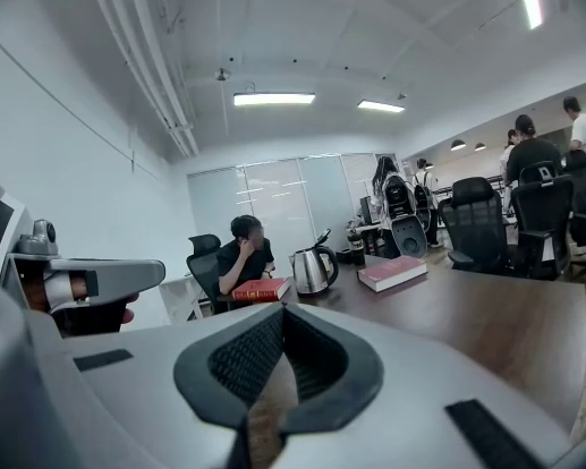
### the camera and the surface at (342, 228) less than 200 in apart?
yes

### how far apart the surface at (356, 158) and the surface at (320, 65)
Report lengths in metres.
The distance is about 2.209 m.

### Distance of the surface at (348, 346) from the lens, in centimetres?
6.6 cm from the camera.

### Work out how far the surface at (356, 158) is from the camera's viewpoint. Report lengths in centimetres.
About 378.6 cm from the camera.

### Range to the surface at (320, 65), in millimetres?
Depth: 2247 mm.

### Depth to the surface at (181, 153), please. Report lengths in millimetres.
Maybe 2676 mm.

